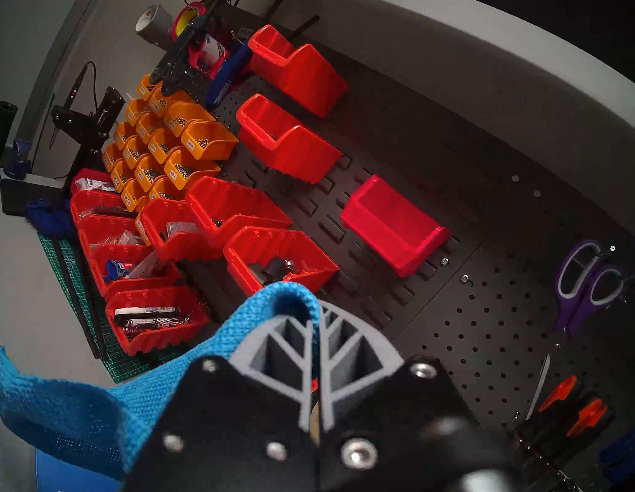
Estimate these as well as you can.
> what's the real distance the spot at pixel (204, 116) to the spot at pixel (108, 121)
Use a full sentence.
The straight-line distance between the spot at pixel (204, 116) and the spot at pixel (108, 121) is 27 cm.
> What's the distance between the spot at pixel (550, 135) and the spot at pixel (525, 309)? Use a full sentence.
Going straight from the spot at pixel (550, 135) to the spot at pixel (525, 309) covers 31 cm.
> Work out whether the spot at pixel (525, 309) or the spot at pixel (170, 157) is the more distant one. Use a full sentence.
Ranking the spot at pixel (525, 309) and the spot at pixel (170, 157) by depth, the farther comes out as the spot at pixel (170, 157).
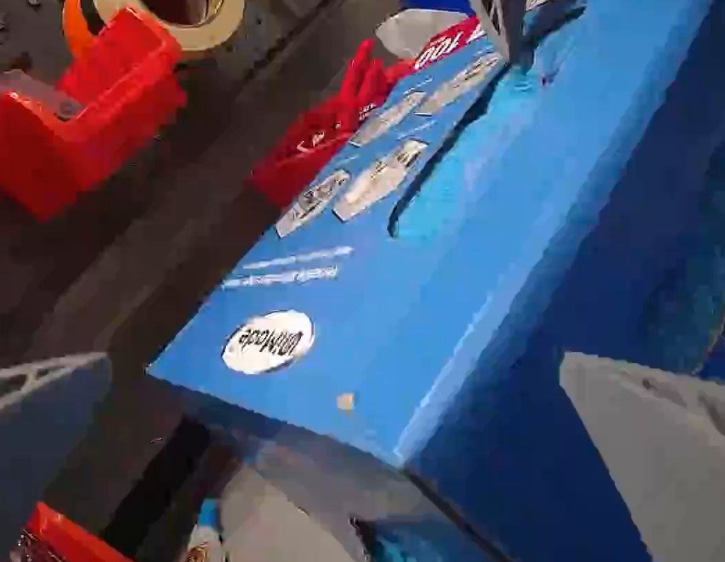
> what's the real distance the spot at pixel (40, 203) to the spot at pixel (384, 245)
Use a full sentence.
The straight-line distance between the spot at pixel (40, 203) and the spot at pixel (384, 245) is 35 cm.
> What's the distance between the spot at pixel (310, 132) and the spot at pixel (696, 458)? Use a full sentence.
Going straight from the spot at pixel (310, 132) to the spot at pixel (696, 458) covers 55 cm.
> Work out whether the spot at pixel (384, 245) or the spot at pixel (40, 203) is the more distant one. Use a full sentence.
Ranking the spot at pixel (384, 245) and the spot at pixel (40, 203) by depth, the farther comes out as the spot at pixel (40, 203).
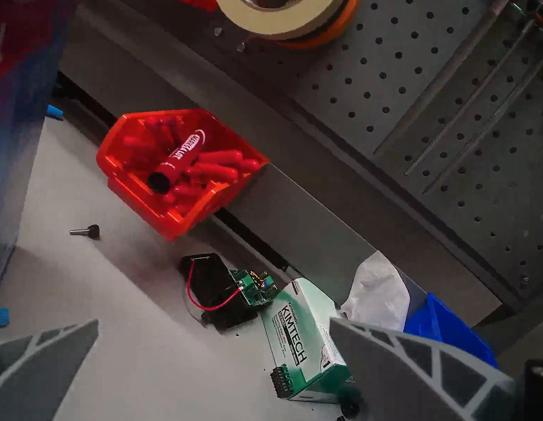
> what's the real distance the spot at pixel (348, 291) to the spot at pixel (58, 244)
Use a full sentence.
The straight-line distance between the spot at pixel (348, 291) and the spot at pixel (58, 244) is 33 cm.
> What's the distance between the spot at pixel (46, 362) and the spot at pixel (256, 105)? Use a full sentence.
Going straight from the spot at pixel (46, 362) to the spot at pixel (256, 105) covers 38 cm.
> Work out whether the spot at pixel (19, 10) or the spot at pixel (58, 244) is the more distant one. Use a full sentence.
Ranking the spot at pixel (19, 10) and the spot at pixel (58, 244) by depth, the farther comes out as the spot at pixel (58, 244).
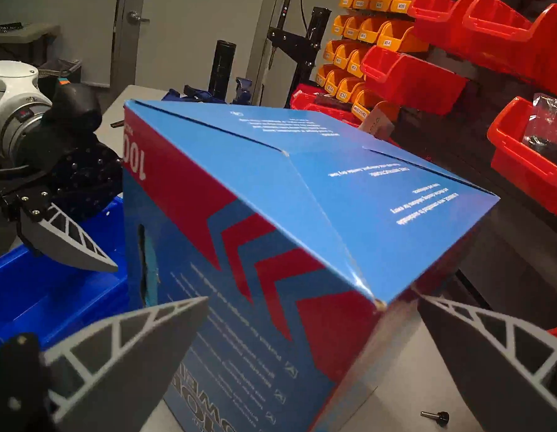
> what's the real distance the spot at pixel (48, 415) to the spot at pixel (401, 399)
Use a full sentence.
The straight-line distance between the spot at pixel (48, 415) and the spot at pixel (401, 399) is 36 cm.
> What's the distance between the spot at pixel (199, 68) and the spot at pixel (220, 227)? Use a full sentence.
Going straight from the spot at pixel (199, 68) to the spot at pixel (220, 227) covers 255 cm.
> Work out whether the spot at pixel (199, 68) or the spot at pixel (289, 62) is the more distant one. Use a full sentence.
Ranking the spot at pixel (199, 68) and the spot at pixel (289, 62) by depth, the farther comes out as the spot at pixel (199, 68).
